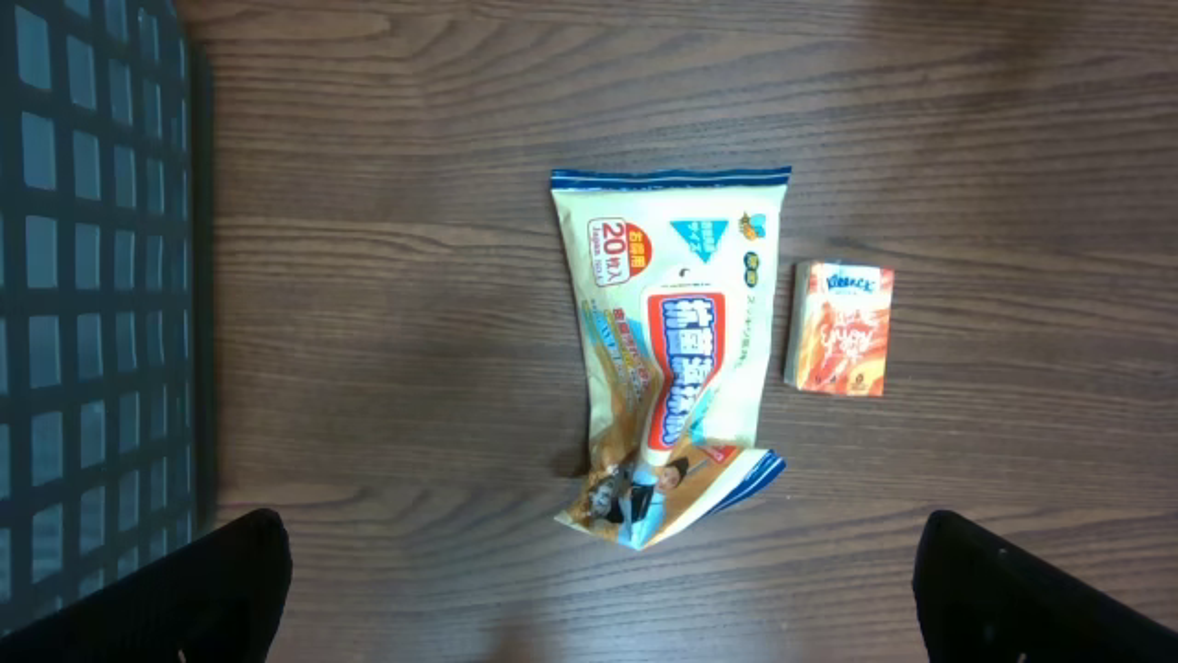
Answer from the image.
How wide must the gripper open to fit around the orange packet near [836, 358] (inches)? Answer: Best guess: 2.1 inches.
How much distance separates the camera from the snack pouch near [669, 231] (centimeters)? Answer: Close to 32.7 centimeters.
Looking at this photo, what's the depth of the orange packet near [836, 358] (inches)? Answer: The camera is 13.4 inches from the orange packet near [836, 358].
